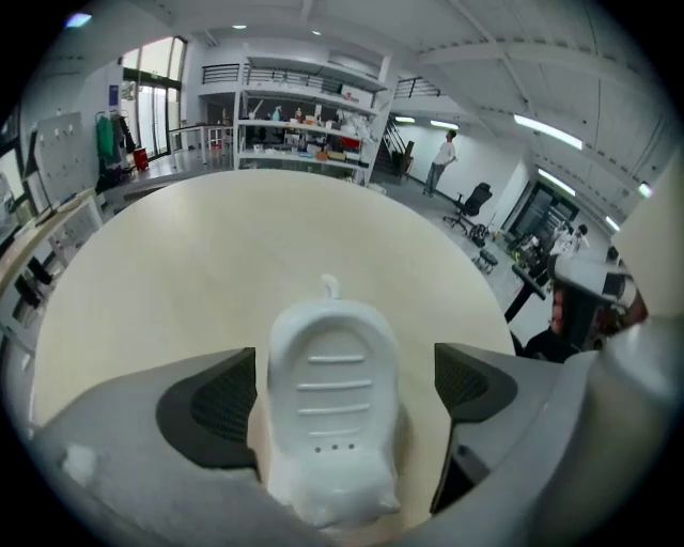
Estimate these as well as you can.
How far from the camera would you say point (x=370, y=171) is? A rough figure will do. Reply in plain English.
From where the picture was taken, point (x=370, y=171) is about 2.2 meters away.
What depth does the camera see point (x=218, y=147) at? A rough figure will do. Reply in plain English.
The range from the camera to point (x=218, y=147) is 3.2 meters.
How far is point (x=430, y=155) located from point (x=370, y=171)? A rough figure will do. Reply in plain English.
The estimated distance from point (x=370, y=171) to point (x=430, y=155) is 3.8 meters.
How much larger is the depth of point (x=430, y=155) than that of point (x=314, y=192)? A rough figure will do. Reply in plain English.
How much farther point (x=430, y=155) is than point (x=314, y=192) from the camera: 3.7 meters.
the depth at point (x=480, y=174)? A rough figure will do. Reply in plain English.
From where the picture was taken, point (x=480, y=174) is about 3.1 meters away.
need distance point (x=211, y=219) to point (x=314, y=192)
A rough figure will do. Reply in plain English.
The straight-line distance between point (x=211, y=219) and point (x=314, y=192) is 0.3 meters.
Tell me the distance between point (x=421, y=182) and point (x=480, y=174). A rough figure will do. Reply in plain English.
The Euclidean distance from point (x=421, y=182) to point (x=480, y=174) measures 1.9 meters.
